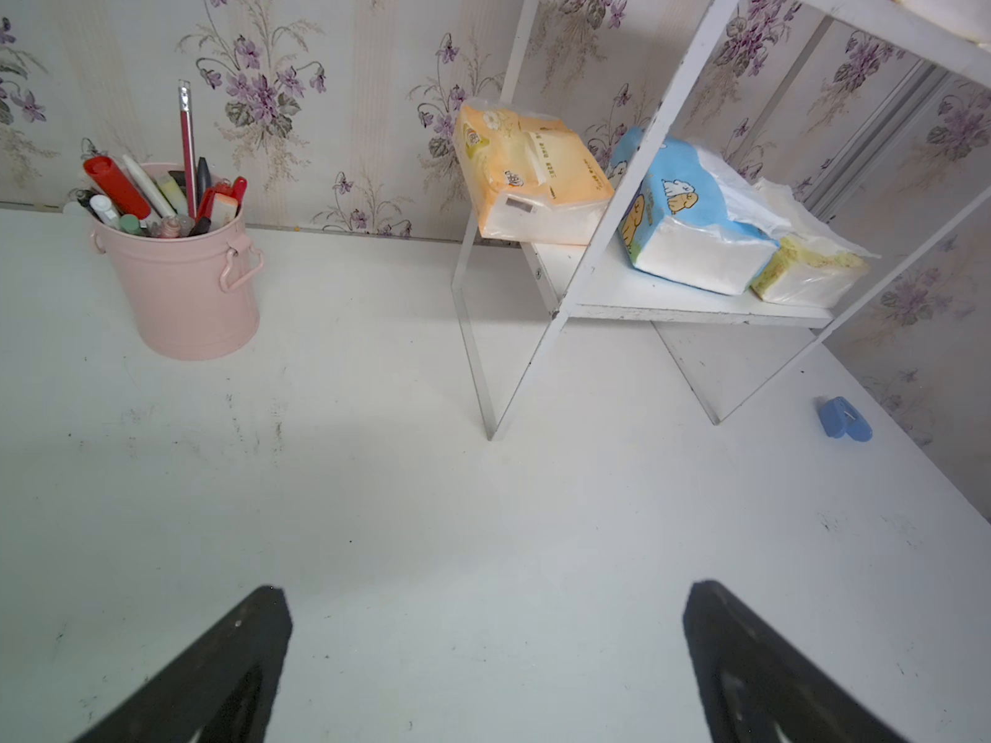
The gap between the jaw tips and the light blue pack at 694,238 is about 283 mm.
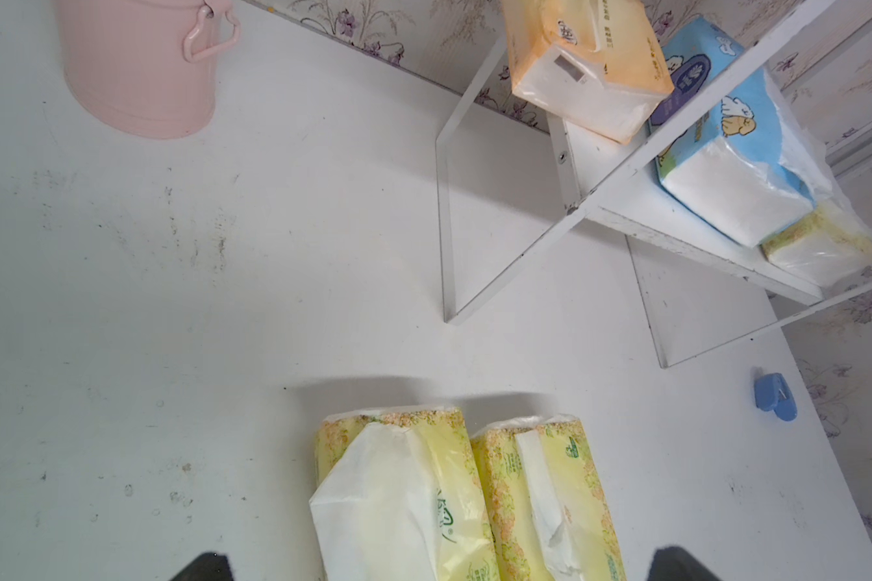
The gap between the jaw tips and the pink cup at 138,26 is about 312 mm.
